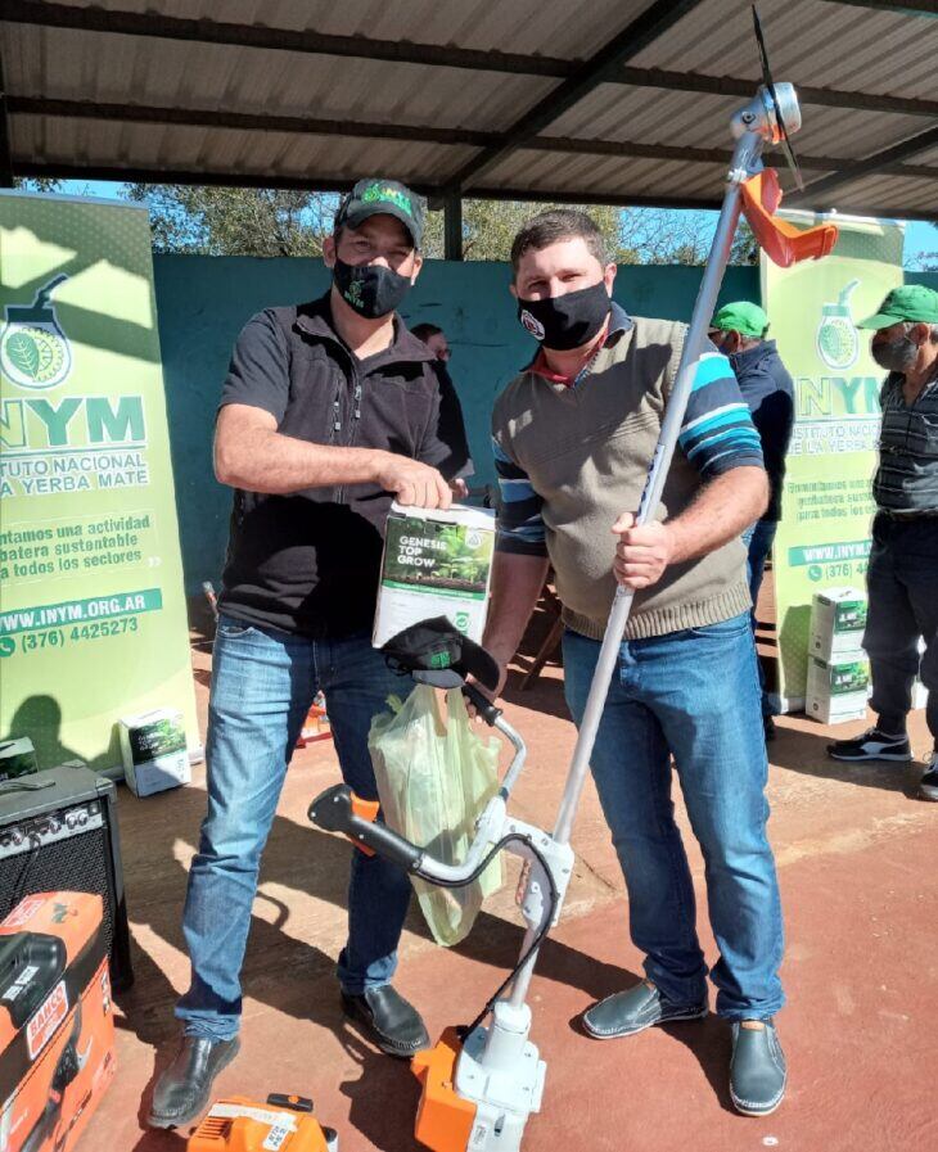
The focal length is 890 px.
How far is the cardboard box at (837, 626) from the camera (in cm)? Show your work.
Opposite edges: (836, 588), (836, 663)
True size: about 38.1 cm
Apparent size = 663 - 588 = 75 px
Distance from the camera = focal length * true size / apparent size = 890 * 38.1 / 75 = 452.1 cm
